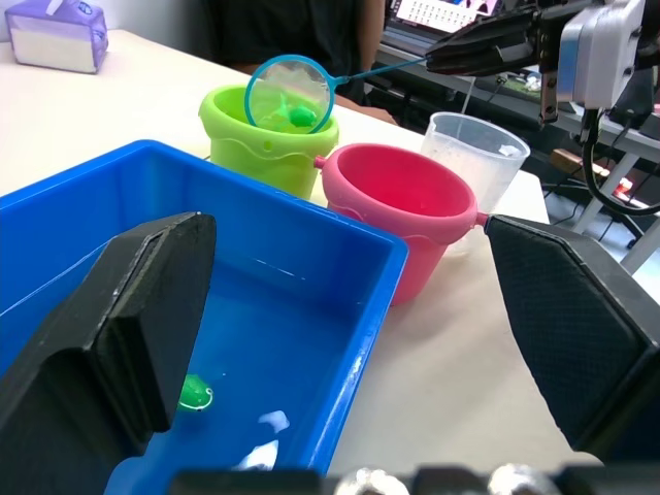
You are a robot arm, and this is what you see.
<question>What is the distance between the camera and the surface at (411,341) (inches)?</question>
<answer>roughly 11.5 in</answer>
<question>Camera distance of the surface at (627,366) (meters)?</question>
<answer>roughly 0.057 m</answer>
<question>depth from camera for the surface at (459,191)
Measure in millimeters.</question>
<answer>roughly 303 mm</answer>
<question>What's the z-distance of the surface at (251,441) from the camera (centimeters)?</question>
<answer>roughly 19.0 cm</answer>
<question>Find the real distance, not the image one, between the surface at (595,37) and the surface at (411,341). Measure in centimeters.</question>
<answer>roughly 21.1 cm</answer>
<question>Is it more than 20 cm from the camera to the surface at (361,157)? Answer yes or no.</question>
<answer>yes</answer>
